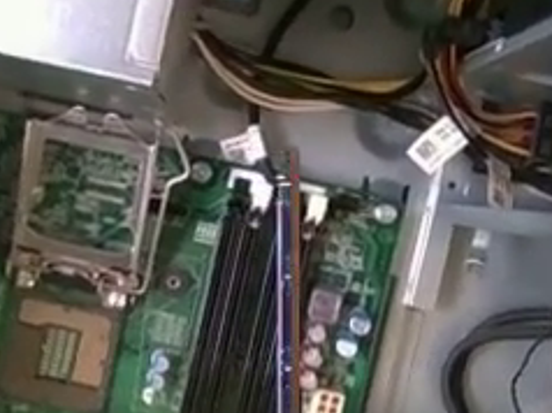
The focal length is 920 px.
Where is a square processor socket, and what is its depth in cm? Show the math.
Pixel: (56, 346)
Opposite edges: (1, 341), (112, 366)
Size in the image = √((112 - 1)² + (366 - 341)²) = 114 px
Actual size ≈ 4.4 cm
Depth = focal length × actual size / size in the image = 920 × 4.4 / 114 = 35.5 cm
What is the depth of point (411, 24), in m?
0.361
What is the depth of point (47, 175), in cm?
35.2
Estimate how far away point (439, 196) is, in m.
0.361
